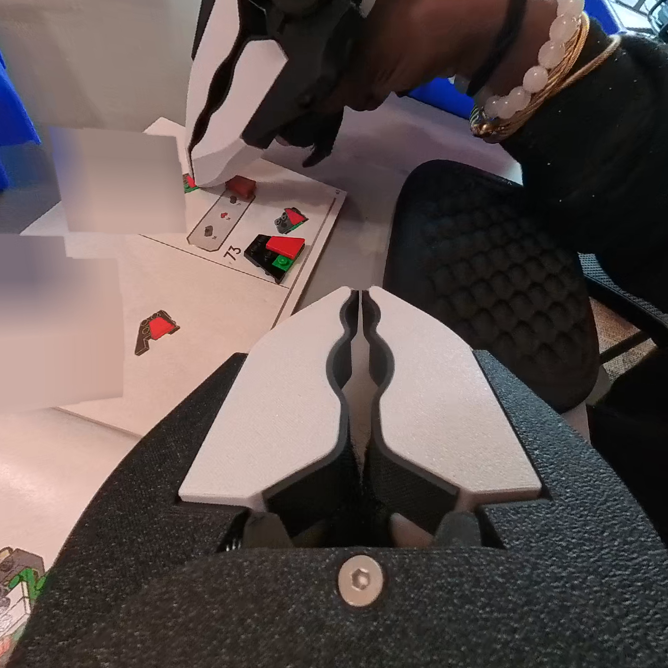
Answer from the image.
1. Please tell me the depth of pixel (19, 190) as seen from the camera.
0.195 m
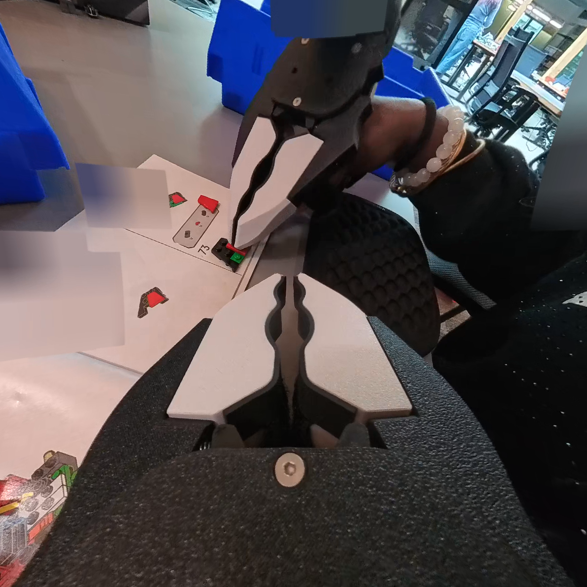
2. Please tell me the depth of the small black wedge plate located at (229, 252) as seen from the camera.
0.194 m
